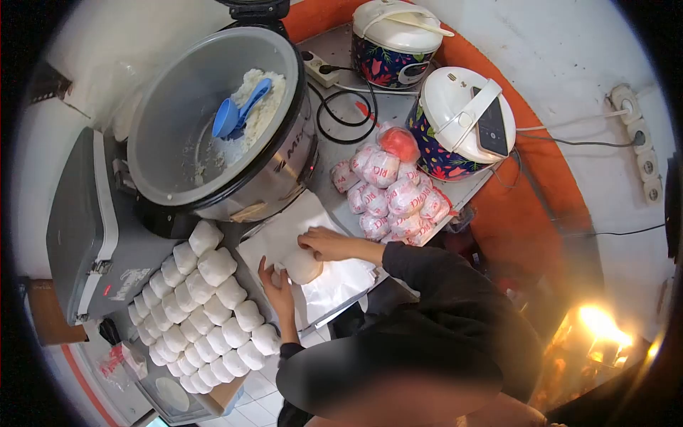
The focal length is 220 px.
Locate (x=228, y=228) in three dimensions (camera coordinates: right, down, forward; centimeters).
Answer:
(-33.4, 5.8, 54.9)

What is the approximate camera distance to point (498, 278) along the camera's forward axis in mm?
1161

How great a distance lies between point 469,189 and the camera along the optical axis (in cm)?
59.0

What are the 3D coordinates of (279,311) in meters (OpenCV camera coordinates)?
(-0.157, 0.240, 0.449)

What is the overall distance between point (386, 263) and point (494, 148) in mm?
320

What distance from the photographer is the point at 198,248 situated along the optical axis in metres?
0.460

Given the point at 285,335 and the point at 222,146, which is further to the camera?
the point at 222,146

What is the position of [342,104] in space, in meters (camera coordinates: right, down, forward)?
(-0.015, -0.315, 0.616)

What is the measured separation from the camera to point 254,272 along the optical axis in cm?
52.5

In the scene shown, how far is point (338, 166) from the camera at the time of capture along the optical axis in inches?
21.08

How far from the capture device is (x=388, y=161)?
441 millimetres

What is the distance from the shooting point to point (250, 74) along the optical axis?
0.386m

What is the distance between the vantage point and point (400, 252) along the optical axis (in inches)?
16.68

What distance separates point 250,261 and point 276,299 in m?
0.134

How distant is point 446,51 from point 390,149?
1.687 ft

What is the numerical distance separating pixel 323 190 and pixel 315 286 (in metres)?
0.251

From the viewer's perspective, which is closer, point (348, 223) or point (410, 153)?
point (410, 153)

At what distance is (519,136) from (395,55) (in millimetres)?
510

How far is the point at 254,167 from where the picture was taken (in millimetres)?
267

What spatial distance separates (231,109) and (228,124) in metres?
0.037
